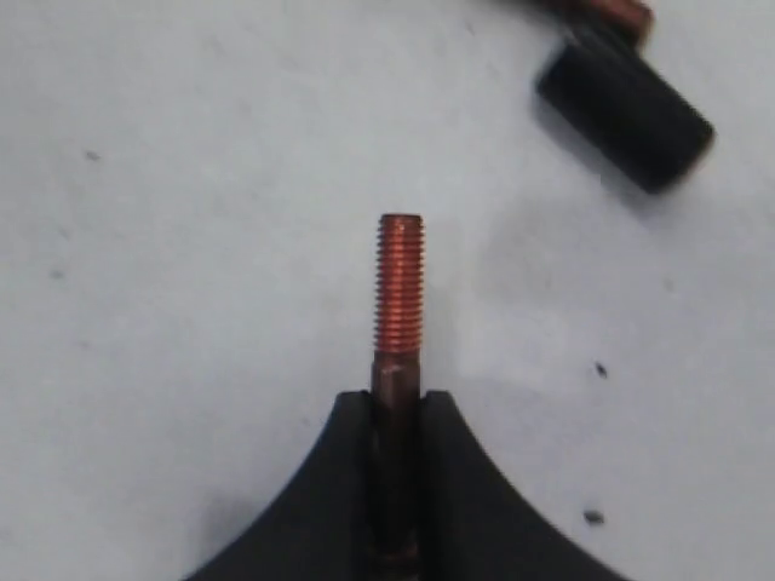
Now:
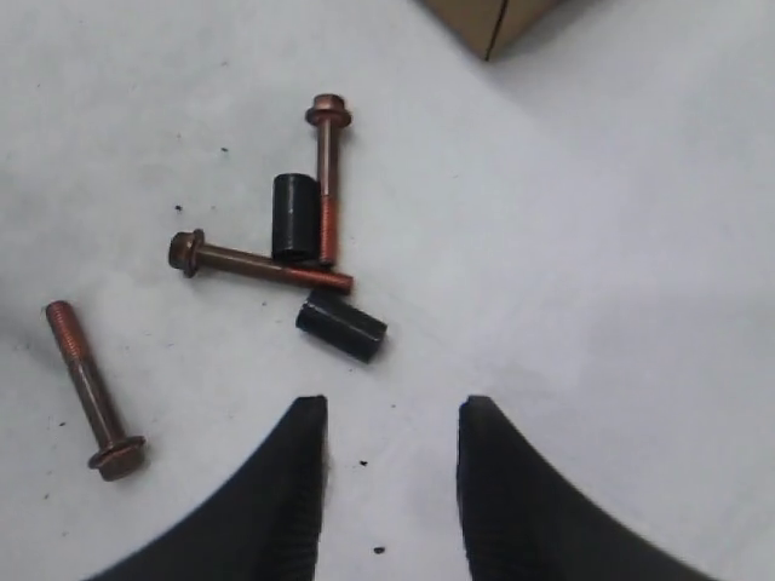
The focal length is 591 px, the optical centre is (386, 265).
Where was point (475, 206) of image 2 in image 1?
out of view
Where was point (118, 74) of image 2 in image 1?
out of view
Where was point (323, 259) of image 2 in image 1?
out of view
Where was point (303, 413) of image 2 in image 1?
on the gripper
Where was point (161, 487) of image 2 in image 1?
[175, 293]
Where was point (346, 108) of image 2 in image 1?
out of view
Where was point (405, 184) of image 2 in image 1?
out of view
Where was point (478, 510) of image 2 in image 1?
on the gripper
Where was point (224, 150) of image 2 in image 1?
out of view
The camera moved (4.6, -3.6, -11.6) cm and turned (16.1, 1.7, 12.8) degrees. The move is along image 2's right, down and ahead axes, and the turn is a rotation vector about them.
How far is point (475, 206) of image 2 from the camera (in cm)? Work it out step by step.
Match in image 1: out of view, so can't triangulate
Estimated depth ≈ 27.2 cm
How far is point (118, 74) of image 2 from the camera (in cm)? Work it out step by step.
Match in image 1: out of view, so can't triangulate
Estimated depth ≈ 28.0 cm
